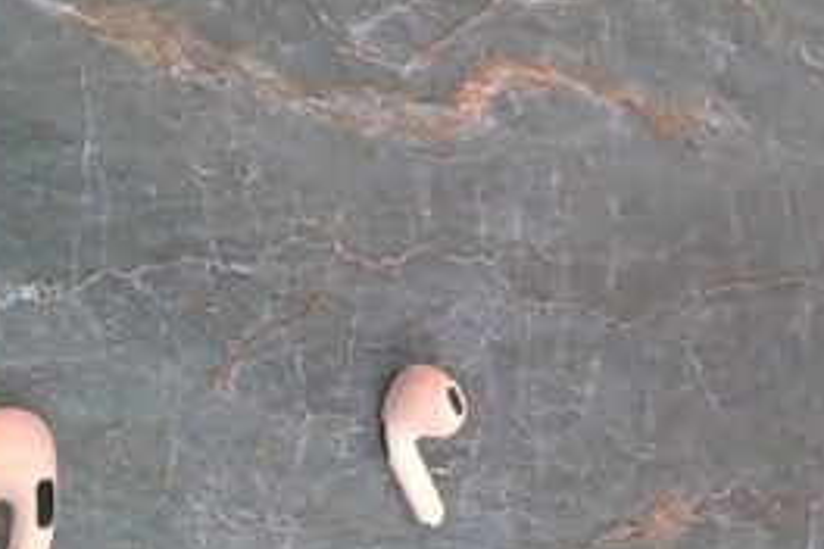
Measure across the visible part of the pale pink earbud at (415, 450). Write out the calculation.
True size ≈ 2.6 cm
Edge pixels: (405, 495), (434, 370)
Size in pixels = √((434 − 405)² + (495 − 370)²) = 128 px
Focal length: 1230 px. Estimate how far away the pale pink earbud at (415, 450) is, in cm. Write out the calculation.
Depth = focal length × true size ÷ size in pixels = 1230 × 2.6 ÷ 128 = 25.0 cm
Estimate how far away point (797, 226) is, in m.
0.341
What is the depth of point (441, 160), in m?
0.260
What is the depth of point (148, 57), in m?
0.217
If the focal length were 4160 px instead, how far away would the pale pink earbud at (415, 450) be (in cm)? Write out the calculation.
Depth = focal length × true size ÷ size in pixels = 4160 × 2.6 ÷ 128 = 84.5 cm
